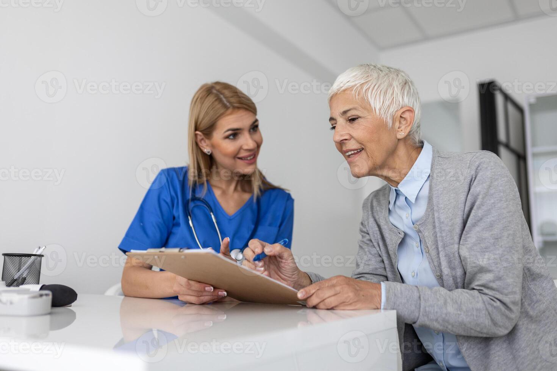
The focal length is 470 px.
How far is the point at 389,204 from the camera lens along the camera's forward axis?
1348 mm

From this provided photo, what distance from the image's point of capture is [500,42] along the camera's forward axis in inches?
163

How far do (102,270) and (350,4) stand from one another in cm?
287

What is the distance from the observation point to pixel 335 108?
136cm

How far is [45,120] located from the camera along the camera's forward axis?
1.92 meters

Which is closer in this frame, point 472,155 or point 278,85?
point 472,155

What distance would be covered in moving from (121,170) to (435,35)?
3.31 m

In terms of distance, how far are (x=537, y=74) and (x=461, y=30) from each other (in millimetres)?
764

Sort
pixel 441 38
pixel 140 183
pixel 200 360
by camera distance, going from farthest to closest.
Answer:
1. pixel 441 38
2. pixel 140 183
3. pixel 200 360

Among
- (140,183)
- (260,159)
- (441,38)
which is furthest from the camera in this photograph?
(441,38)

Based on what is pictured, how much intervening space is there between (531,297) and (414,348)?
33 centimetres

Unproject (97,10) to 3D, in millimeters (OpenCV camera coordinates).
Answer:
(-838, -813, 2180)

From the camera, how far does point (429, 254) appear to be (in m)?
1.16

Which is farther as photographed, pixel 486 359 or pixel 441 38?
pixel 441 38

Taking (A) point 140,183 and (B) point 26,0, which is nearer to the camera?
(B) point 26,0

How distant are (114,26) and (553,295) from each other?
210 cm

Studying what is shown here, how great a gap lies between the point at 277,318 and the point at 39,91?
1.57 meters

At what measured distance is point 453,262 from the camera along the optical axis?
111 cm

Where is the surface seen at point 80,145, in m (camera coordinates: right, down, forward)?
(-0.87, -0.18, 2.06)

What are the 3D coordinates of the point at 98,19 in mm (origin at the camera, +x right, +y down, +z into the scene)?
(-835, -770, 2178)

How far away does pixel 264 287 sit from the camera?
3.13 ft

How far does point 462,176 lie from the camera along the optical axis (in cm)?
114

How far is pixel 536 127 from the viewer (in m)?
3.72
